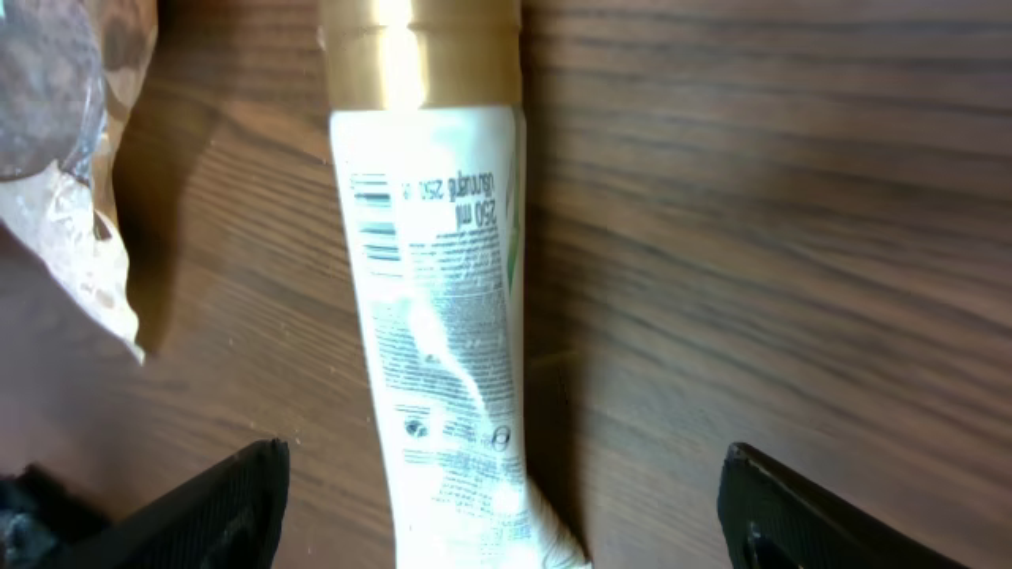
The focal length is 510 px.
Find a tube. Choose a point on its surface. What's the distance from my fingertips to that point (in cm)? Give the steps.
Where the fingertips would meet: at (500, 470), depth ≈ 9.5 cm
Tube: at (422, 54), depth ≈ 11.0 cm
Ahead = object depth − fingertip depth = 11.0 − 9.5 = 1.5 cm
Right of the fingertips ≈ -1.7 cm
Down from the fingertips ≈ -8.4 cm
Distance = √(ahead² + right² + down²) = √(1.5² + (-1.7)² + (-8.4)²) = 8.7 cm
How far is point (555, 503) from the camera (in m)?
0.19
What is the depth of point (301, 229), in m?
0.20
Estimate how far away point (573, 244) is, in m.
0.15
